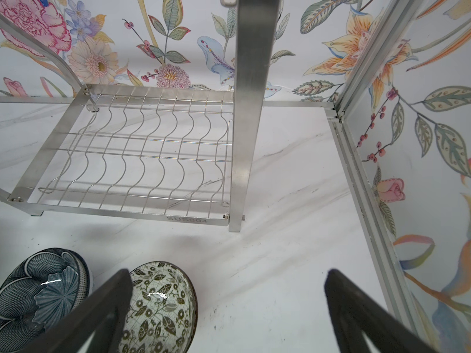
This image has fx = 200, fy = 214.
[request] What's the left-right separation from the fingertips to the flower bowl at (48, 284)?
[reply] It comes to 0.265 m to the left.
[request] What advance is still needed to bring the fingertips level with the flower bowl at (48, 284)?
[reply] About 0.131 m, forward only.
[request] I want to point straight at the flower bowl at (48, 284). In my camera view, up or down?
[reply] Go down.
